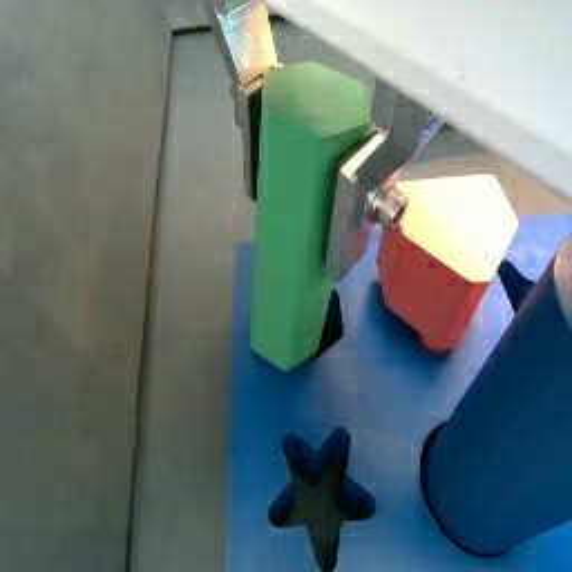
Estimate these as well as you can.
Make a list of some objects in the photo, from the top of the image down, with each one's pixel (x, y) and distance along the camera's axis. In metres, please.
- red block: [436, 267], 0.151 m
- blue shape sorter board: [378, 383], 0.179 m
- blue cylinder: [497, 474], 0.105 m

